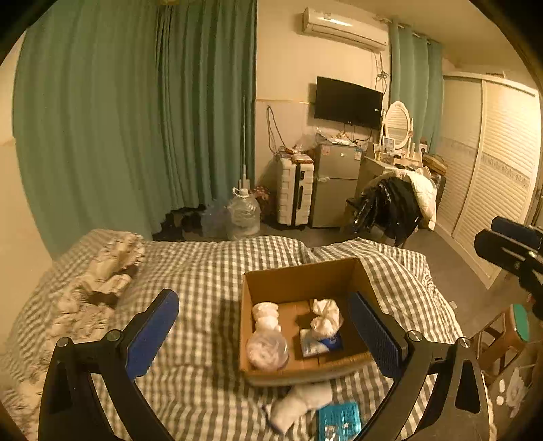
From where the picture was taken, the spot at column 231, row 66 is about 151.2 cm away.
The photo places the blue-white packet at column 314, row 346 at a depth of 32.1 cm.
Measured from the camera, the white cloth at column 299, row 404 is 24.5 cm away.
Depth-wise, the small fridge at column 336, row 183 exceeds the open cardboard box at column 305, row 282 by 135.4 cm.
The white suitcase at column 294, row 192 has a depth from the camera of 173.0 cm.
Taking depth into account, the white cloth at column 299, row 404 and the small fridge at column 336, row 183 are 175.8 cm apart.
